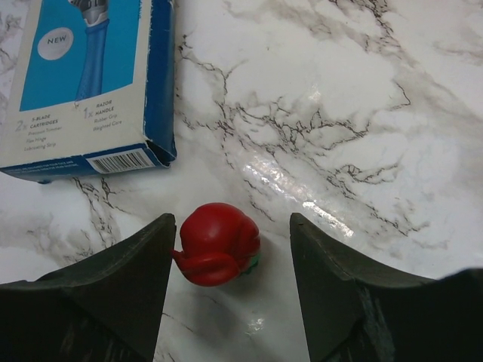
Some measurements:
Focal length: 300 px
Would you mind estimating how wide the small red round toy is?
about 0.037 m
